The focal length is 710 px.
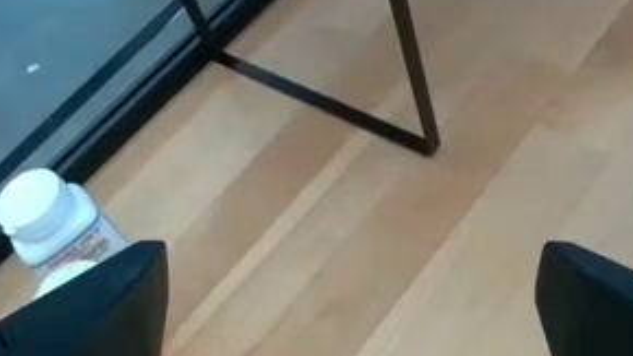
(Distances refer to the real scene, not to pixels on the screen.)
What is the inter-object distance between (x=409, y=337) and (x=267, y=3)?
1.009 ft

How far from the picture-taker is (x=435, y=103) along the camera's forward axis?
0.451 m

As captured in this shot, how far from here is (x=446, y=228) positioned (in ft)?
1.295

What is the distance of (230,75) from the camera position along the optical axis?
1.713 feet

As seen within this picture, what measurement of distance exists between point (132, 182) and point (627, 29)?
0.337 metres

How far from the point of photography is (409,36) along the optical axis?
358 mm

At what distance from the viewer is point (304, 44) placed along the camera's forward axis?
520mm

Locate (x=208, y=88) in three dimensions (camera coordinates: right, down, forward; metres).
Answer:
(-0.081, -0.067, 0.521)

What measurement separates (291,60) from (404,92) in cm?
9.6

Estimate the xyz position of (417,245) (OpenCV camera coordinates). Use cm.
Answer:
(5.5, 3.7, 39.3)

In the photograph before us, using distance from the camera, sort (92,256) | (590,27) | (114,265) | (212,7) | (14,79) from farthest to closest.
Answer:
(14,79) → (212,7) → (590,27) → (92,256) → (114,265)

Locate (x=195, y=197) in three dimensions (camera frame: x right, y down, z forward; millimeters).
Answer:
(-80, 13, 459)

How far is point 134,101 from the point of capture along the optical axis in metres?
0.507

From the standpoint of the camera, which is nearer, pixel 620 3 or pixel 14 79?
pixel 620 3

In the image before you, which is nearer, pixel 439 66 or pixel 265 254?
pixel 265 254

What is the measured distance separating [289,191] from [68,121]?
1606 millimetres

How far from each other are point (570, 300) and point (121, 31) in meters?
2.153

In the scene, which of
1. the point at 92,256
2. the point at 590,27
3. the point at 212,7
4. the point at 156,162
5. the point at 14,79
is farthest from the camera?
the point at 14,79

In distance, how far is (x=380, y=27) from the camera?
1.670 ft

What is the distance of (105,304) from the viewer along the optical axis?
3.26 inches

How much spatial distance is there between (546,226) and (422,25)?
0.185 meters

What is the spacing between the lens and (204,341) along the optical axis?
1.288 feet
